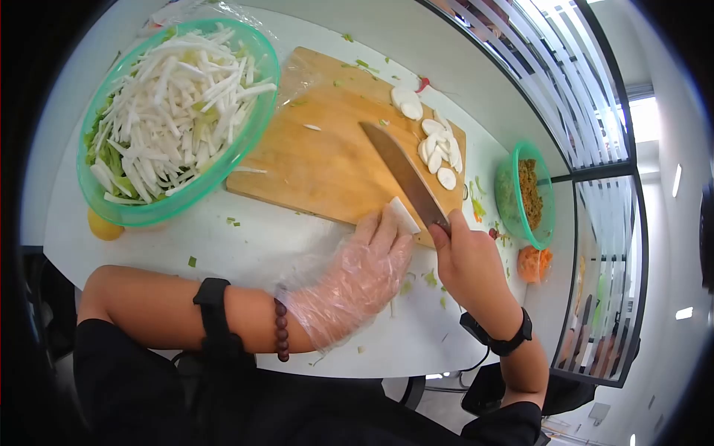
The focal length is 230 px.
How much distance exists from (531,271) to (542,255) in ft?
0.150

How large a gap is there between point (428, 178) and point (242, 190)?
0.767ft

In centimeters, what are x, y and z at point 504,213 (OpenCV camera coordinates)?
(26.4, -4.4, 38.9)

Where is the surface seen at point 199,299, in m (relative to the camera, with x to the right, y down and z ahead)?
(-0.127, 0.047, 0.131)

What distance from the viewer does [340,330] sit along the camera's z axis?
0.185 metres

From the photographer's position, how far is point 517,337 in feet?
0.730

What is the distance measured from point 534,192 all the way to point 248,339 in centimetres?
59.1

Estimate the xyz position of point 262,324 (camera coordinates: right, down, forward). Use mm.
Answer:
(-83, 69, 155)

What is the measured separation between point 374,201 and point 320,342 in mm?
165

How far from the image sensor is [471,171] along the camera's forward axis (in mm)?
381

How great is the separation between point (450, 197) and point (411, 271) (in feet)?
0.405

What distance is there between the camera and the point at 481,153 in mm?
405

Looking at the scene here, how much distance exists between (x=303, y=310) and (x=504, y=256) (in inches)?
16.51

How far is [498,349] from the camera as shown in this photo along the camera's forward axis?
235 mm

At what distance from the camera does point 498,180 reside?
1.276 feet

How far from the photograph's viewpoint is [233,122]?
0.470 feet

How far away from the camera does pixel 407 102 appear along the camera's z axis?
287mm

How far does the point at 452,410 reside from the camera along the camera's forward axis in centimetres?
138.3
